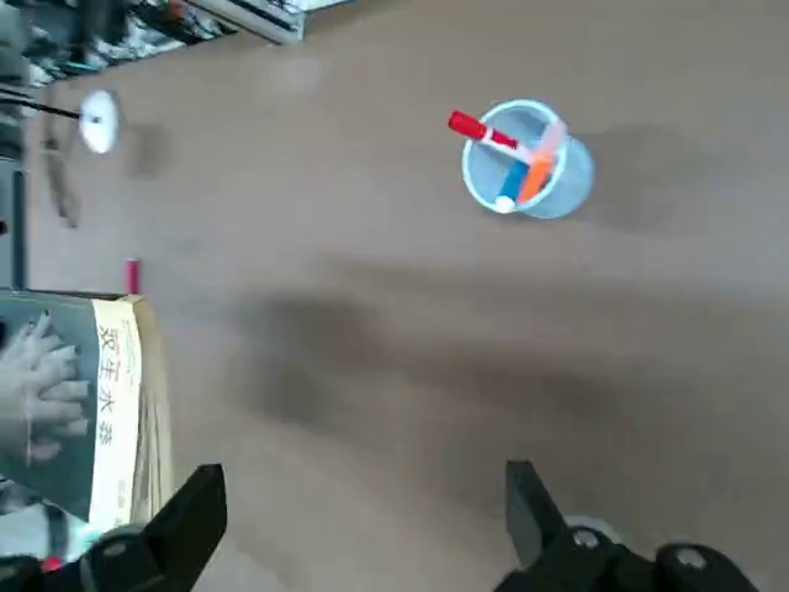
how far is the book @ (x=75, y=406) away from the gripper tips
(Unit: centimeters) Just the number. 34.1
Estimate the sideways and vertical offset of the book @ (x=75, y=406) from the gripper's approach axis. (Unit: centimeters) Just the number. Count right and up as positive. (-25.2, -5.9)
